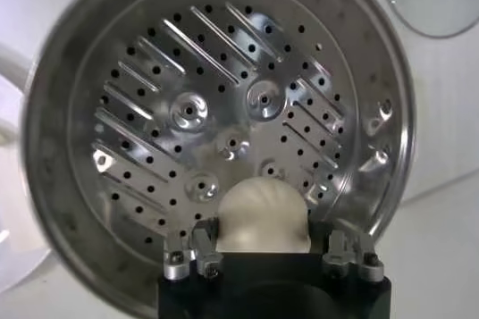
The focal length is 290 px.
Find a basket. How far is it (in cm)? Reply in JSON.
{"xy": [220, 123], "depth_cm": 28.0}
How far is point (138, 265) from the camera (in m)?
0.269
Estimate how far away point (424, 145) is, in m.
0.566
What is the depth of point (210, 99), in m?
0.272
